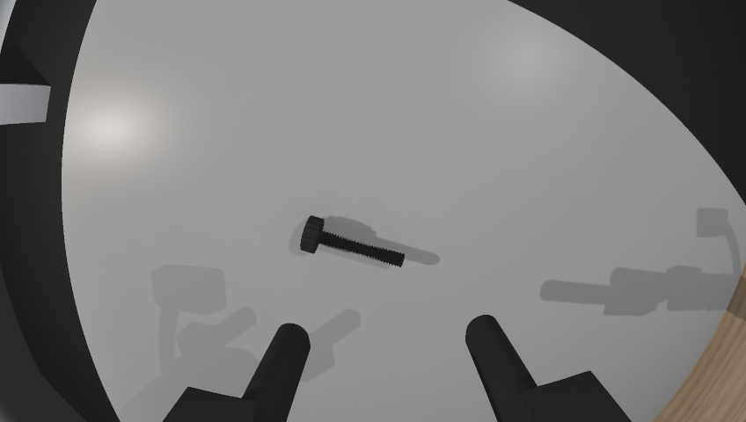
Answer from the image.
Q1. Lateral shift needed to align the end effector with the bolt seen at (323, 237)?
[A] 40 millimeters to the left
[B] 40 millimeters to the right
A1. [A] 40 millimeters to the left

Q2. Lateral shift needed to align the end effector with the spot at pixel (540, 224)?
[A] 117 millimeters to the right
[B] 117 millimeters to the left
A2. [A] 117 millimeters to the right

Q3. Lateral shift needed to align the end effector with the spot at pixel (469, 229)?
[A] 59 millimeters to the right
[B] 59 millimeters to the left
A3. [A] 59 millimeters to the right

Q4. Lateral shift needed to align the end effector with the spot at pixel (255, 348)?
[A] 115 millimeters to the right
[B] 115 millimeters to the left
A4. [B] 115 millimeters to the left

